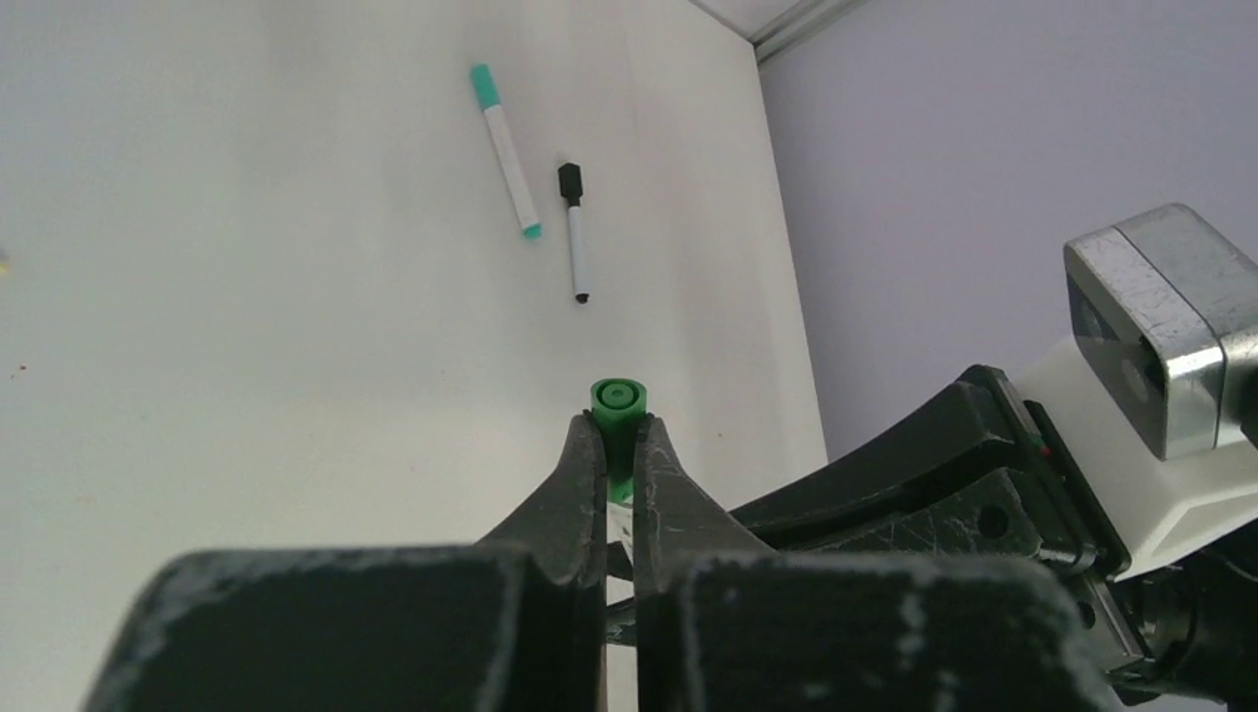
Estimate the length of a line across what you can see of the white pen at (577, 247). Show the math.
True span ≈ 10.8 cm
Endpoints: (568, 163), (583, 303)
Apparent span = √((583 - 568)² + (303 - 163)²) = 141 px
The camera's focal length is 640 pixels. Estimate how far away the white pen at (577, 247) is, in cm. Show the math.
Depth = focal length · true span / apparent span = 640 · 10.8 / 141 = 49.0 cm
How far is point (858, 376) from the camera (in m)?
0.682
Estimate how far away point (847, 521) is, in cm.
18.2
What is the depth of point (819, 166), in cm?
73.5
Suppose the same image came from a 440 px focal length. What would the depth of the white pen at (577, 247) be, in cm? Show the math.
Depth = focal length · true span / apparent span = 440 · 10.8 / 141 = 33.7 cm
